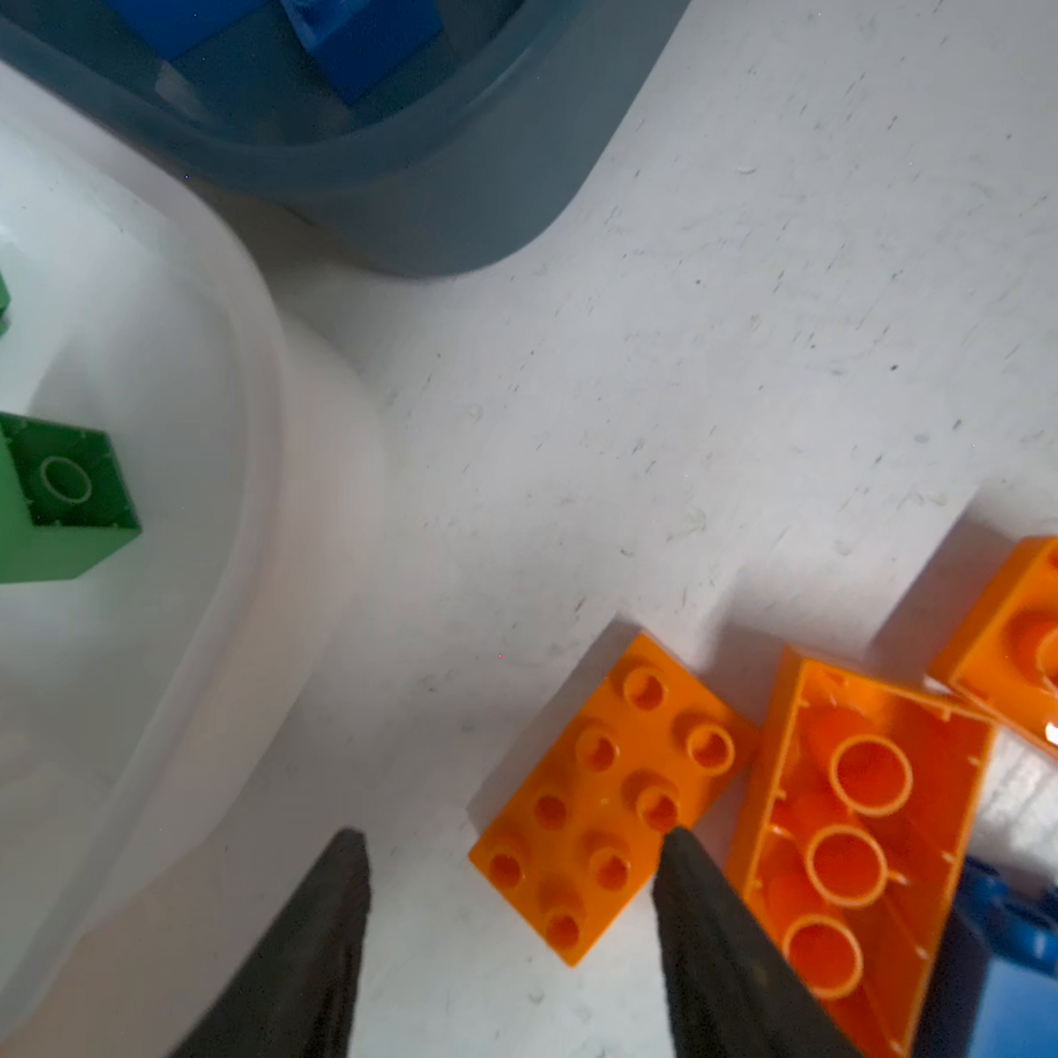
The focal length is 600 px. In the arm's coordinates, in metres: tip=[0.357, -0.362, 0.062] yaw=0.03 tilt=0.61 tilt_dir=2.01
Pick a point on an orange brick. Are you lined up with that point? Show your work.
Orange brick: at (643, 762)
Where the gripper would land, going straight down: (551, 772)
Gap right in the image ≈ 0.020 m
Gap up in the image ≈ 0.004 m
Image right, in the arm's axes = (cos(yaw), sin(yaw)) = (cos(0.03), sin(0.03)) = (1.000, 0.030)
Image up, in the arm's axes = (-sin(yaw), cos(yaw)) = (-0.030, 1.000)
Move = gap right × image right + gap up × image up = 0.020 × (1.000, 0.030) + 0.004 × (-0.030, 1.000) = (0.020, 0.005) m
Target = tip + move = (0.357, -0.362) + (0.020, 0.005) = (0.377, -0.357) m
Length of the move = √(0.020² + 0.005²) = 0.021 m
Lined up (within 0.02 m)? 0.021 ≥ 0.02, so no
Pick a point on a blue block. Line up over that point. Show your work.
Blue block: at (1048, 989)
Where the gripper would land, going straight down: (551, 772)
Gap right in the image ≈ 0.083 m
Gap up in the image ≈ -0.020 m
Image right, in the arm's axes = (cos(yaw), sin(yaw)) = (cos(0.03), sin(0.03)) = (1.000, 0.030)
Image up, in the arm's axes = (-sin(yaw), cos(yaw)) = (-0.030, 1.000)
Move = gap right × image right + gap up × image up = 0.083 × (1.000, 0.030) + (-0.020) × (-0.030, 1.000) = (0.084, -0.018) m
Target = tip + move = (0.357, -0.362) + (0.084, -0.018) = (0.441, -0.380) m
Length of the move = √(0.084² + (-0.018)²) = 0.086 m
Lined up to begin with (within 0.02 m)? 0.086 ≥ 0.02, so no
